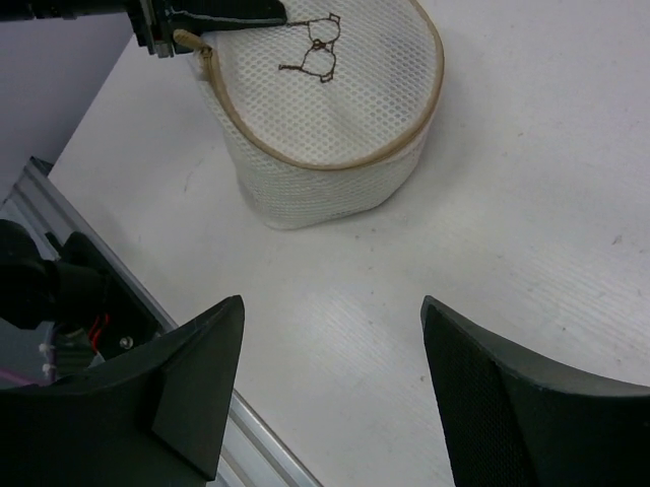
Which is the closer of the two, point <236, 47> or point <164, 178>?
Answer:
point <236, 47>
Find the real distance, not the image one, between the bag near <325, 122> and point <482, 414>.
Answer:
21.5 cm
What's the length of the vector from point <236, 47> to point <593, 226>?
Answer:
26.8 cm
I need to know: is the bag near <325, 122> over 17 cm from the camera?
Answer:
yes
farther from camera: point <482, 414> or point <418, 148>?
Answer:
point <418, 148>
For this image, is the camera closer to point <308, 447> or not, when compared with point <593, 226>?
Answer:
no
how far away is point <94, 227> from the camera in this shot
Answer:
50.1 cm
